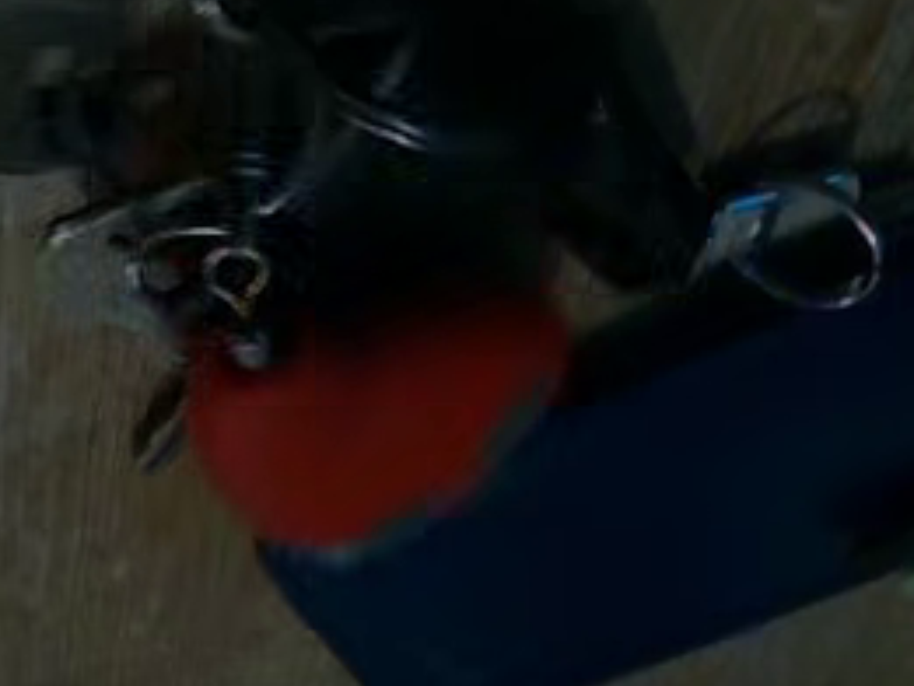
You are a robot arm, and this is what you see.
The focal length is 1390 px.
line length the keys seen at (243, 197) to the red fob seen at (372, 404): 2.5 cm.
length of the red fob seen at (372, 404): 3.7 cm.
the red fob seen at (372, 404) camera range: 13.5 cm.
